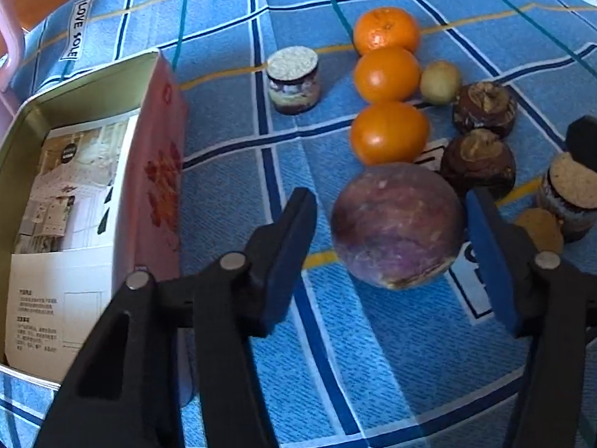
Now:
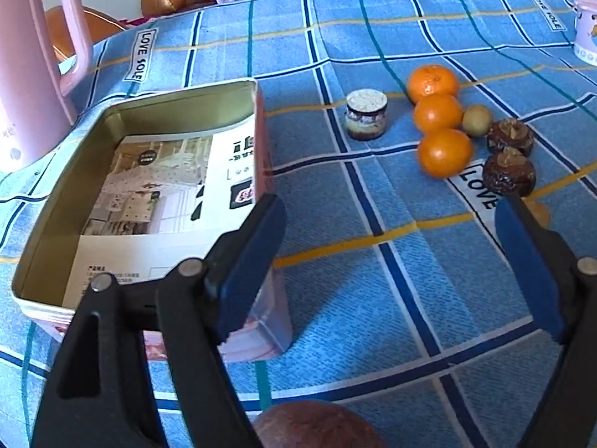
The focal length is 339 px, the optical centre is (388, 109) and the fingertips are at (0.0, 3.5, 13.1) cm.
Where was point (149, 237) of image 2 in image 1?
[61, 255]
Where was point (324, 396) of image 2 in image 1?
out of view
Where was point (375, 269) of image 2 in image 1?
[282, 312]
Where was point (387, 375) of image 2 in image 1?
out of view
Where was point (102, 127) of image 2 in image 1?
[23, 125]
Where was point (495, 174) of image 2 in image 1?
[456, 170]
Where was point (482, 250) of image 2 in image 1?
[429, 288]
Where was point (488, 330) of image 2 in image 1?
[423, 411]
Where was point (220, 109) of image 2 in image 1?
[134, 87]
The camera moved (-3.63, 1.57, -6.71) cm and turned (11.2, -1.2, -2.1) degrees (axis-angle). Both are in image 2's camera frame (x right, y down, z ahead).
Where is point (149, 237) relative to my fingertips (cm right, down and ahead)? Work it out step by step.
Same point in image 1: (61, 255)
Lens distortion: too large to triangulate
Depth ~ 16.4 cm
Right of the camera ~ -15.2 cm
Down from the camera ~ 8.1 cm
From the fingertips = (right, down, depth) - fingertips = (-15.2, 8.1, 16.4) - (0.0, 3.5, 13.1) = (-15.2, 4.6, 3.3) cm
Between the fingers? no
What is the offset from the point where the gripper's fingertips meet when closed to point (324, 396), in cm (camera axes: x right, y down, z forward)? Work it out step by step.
Same point in image 1: out of view, so can't triangulate
Depth ~ 10.2 cm
Right of the camera ~ -2.7 cm
Down from the camera ~ 12.0 cm
From the fingertips = (right, down, depth) - fingertips = (-2.7, 12.0, 10.2) - (0.0, 3.5, 13.1) = (-2.7, 8.5, -2.9) cm
Between the fingers? no
